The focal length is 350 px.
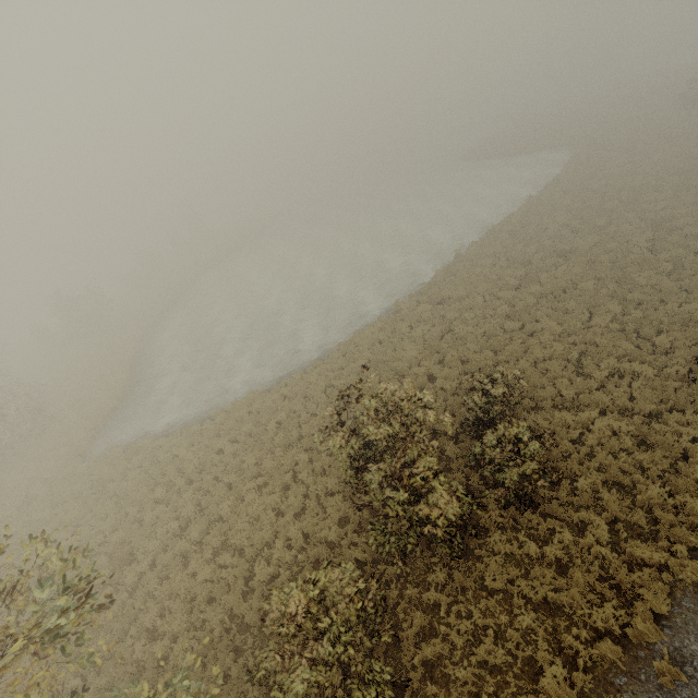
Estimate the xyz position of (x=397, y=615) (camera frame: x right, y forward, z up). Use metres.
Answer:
(1.31, 9.45, -7.22)

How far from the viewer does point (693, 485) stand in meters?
9.02

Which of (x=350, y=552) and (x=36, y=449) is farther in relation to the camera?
(x=36, y=449)

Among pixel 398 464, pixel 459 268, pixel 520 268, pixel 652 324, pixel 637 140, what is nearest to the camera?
pixel 398 464

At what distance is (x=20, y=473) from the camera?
2103 centimetres

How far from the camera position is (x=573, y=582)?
338 inches

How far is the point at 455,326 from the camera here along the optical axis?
18500mm

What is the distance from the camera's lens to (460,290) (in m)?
20.8

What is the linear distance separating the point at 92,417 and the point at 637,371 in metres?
30.1

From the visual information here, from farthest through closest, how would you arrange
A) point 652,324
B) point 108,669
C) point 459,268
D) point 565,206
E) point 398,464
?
1. point 565,206
2. point 459,268
3. point 652,324
4. point 108,669
5. point 398,464

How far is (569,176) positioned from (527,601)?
3473 centimetres

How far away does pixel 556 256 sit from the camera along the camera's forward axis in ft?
70.7

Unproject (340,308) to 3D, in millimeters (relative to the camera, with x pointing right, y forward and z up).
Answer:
(-619, 26422, 3096)

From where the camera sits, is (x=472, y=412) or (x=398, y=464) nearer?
(x=398, y=464)

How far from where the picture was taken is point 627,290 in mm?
16578

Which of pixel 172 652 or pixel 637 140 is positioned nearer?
pixel 172 652

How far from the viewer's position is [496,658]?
8.16 metres

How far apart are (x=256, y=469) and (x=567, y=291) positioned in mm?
17649
